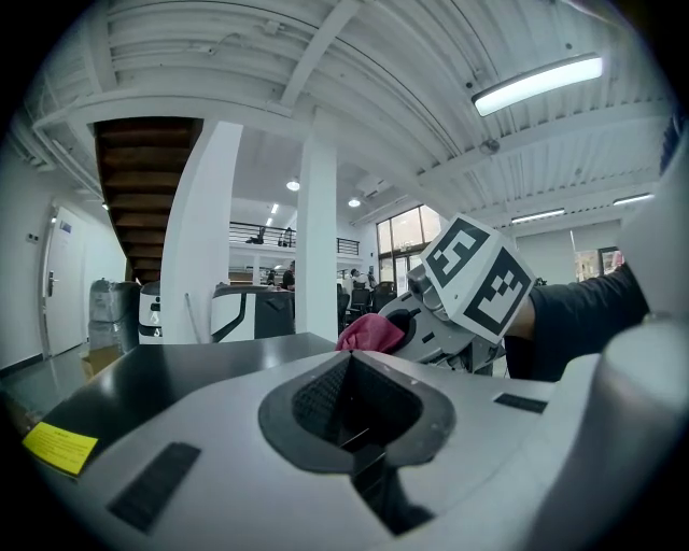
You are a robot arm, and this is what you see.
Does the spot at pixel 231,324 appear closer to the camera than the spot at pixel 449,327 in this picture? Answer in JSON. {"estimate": false}
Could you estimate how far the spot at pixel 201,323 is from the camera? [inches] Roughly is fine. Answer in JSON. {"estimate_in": 43}
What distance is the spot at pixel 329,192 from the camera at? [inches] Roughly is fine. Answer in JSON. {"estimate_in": 44}
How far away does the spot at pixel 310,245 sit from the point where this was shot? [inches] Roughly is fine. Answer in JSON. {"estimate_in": 39}
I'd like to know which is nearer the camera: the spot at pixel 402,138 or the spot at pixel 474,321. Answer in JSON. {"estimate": "spot at pixel 474,321"}
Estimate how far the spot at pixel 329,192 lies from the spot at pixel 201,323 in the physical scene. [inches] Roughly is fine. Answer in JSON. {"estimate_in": 60}
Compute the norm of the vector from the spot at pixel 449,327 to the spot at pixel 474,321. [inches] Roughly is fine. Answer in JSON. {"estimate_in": 1}
